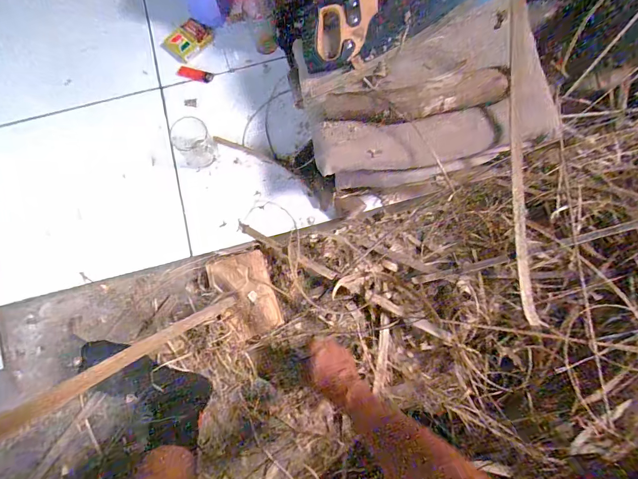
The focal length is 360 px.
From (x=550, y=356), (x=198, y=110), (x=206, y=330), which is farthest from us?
(x=198, y=110)

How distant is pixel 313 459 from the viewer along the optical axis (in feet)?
2.146

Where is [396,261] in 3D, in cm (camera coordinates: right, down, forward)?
(15.7, 4.4, 72.5)

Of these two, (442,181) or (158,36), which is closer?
(442,181)

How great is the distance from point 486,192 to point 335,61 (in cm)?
37.5

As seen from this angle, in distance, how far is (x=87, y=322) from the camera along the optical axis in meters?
0.716

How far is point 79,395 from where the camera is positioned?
70.2 centimetres

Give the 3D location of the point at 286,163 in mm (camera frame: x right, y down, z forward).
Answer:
(-67, -157, 737)

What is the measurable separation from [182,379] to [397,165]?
590 millimetres

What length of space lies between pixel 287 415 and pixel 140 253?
43.3 cm

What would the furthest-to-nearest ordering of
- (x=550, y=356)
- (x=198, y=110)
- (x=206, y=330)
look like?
(x=198, y=110) > (x=206, y=330) > (x=550, y=356)

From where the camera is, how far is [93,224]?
731 mm

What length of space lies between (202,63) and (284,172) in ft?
1.050

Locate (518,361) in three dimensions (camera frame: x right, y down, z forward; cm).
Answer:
(33.7, 20.5, 60.0)

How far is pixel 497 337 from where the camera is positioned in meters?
0.629

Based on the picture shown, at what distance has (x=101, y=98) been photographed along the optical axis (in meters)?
0.788

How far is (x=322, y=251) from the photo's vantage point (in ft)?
2.449

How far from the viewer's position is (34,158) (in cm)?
75.9

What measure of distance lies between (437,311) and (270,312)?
1.046 feet

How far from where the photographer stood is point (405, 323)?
0.692m

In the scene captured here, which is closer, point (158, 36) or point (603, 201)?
point (603, 201)

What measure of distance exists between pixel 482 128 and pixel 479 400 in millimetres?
464

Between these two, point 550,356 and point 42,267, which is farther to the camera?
point 42,267
